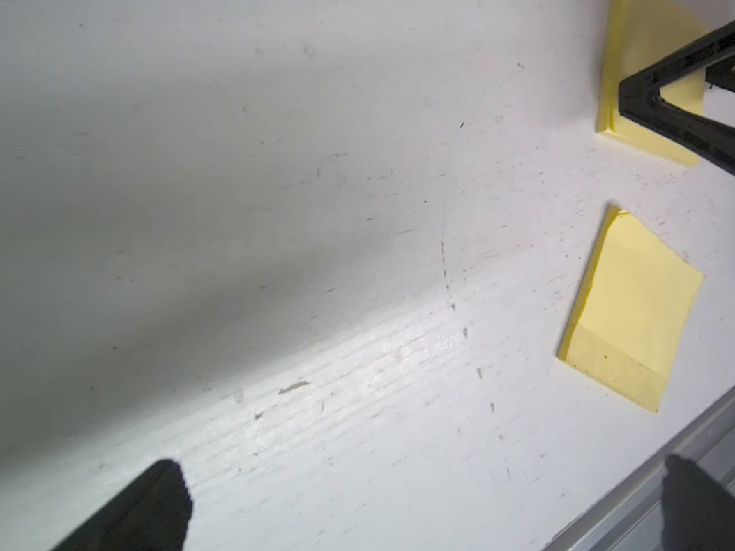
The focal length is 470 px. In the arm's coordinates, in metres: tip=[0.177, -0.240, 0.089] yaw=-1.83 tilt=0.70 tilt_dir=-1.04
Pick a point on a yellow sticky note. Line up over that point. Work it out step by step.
Yellow sticky note: at (639, 285)
Spot straight below the gripper: (319, 373)
Offset right in the image ≈ 0.168 m
Offset up in the image ≈ 0.018 m
Image right, in the arm's axes = (cos(yaw), sin(yaw)) = (cos(-1.83), sin(-1.83)) = (-0.256, -0.967)
Image up, in the arm's axes = (-sin(yaw), cos(yaw)) = (0.967, -0.256)
Move = offset right × image right + offset up × image up = 0.168 × (-0.256, -0.967) + 0.018 × (0.967, -0.256) = (-0.026, -0.167) m
New position = tip + move = (0.177, -0.240) + (-0.026, -0.167) = (0.151, -0.407) m
Length of the move = √((-0.026)² + (-0.167)²) = 0.169 m
Already lined up (within 0.02 m)? 0.169 ≥ 0.02, so no
